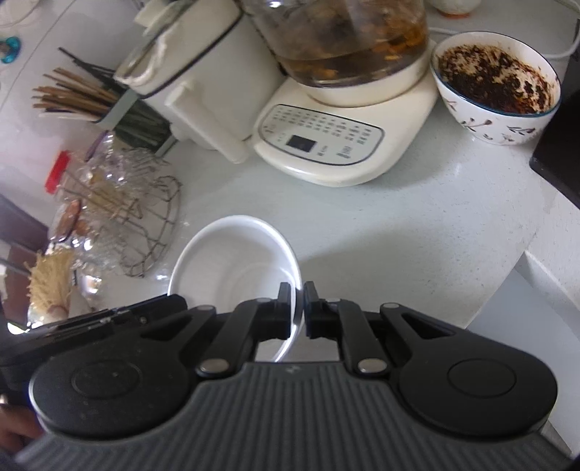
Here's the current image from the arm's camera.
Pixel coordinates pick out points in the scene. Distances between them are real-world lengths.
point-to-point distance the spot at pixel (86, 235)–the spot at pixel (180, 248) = 12.8 cm.
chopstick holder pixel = (109, 109)
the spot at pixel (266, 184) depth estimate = 29.0 cm.
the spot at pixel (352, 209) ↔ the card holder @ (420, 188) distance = Not in this picture.
